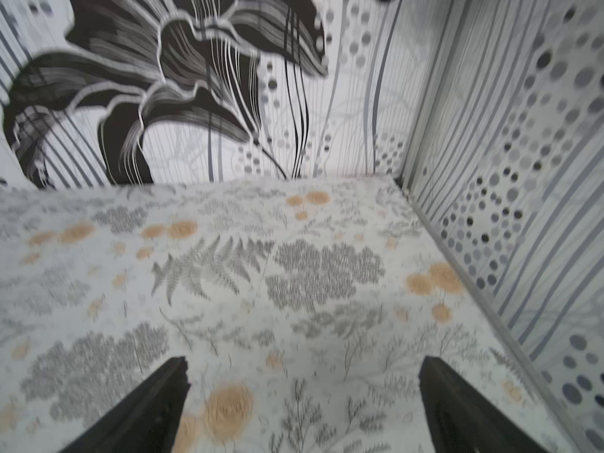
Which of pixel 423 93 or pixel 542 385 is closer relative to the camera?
pixel 542 385

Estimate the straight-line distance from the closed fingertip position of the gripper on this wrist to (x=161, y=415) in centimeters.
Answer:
4.8

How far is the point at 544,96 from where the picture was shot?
0.261 meters

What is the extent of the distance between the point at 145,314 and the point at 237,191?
0.226m

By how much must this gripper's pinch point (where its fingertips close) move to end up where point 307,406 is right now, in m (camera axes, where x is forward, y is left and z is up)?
(0.120, -0.003, -0.091)

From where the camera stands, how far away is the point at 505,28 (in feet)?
0.979

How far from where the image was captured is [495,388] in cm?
22.6

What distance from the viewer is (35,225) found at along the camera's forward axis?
367mm

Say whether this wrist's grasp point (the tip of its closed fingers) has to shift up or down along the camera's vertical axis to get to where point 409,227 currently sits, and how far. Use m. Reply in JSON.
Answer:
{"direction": "up", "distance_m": 0.049}

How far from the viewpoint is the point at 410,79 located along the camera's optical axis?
405 millimetres

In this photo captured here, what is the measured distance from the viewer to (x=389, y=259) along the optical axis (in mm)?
333

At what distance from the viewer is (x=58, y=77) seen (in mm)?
354

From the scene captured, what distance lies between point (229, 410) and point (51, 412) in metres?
0.146

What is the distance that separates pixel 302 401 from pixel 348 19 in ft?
1.426

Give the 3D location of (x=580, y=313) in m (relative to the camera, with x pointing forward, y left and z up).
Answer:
(0.240, -0.267, -0.077)

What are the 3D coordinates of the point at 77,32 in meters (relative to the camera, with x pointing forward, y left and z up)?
(0.329, 0.289, 0.234)

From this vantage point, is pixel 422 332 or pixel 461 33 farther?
pixel 461 33

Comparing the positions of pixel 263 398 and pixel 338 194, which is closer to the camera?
pixel 263 398

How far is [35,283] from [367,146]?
0.502m

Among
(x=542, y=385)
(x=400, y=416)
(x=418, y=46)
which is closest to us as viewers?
(x=400, y=416)

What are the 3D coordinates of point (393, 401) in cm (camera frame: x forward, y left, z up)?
(21.8, -7.9, -14.1)

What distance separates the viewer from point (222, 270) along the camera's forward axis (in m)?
0.316

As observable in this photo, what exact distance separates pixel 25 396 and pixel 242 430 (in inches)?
7.47

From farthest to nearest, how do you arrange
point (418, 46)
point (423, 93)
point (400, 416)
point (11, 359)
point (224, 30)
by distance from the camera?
point (423, 93) → point (418, 46) → point (224, 30) → point (11, 359) → point (400, 416)

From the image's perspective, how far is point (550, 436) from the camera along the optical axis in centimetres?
20.1

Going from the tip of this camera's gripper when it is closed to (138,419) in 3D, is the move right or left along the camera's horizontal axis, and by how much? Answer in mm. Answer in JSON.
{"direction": "left", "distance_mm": 45}

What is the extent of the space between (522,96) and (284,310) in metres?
0.349
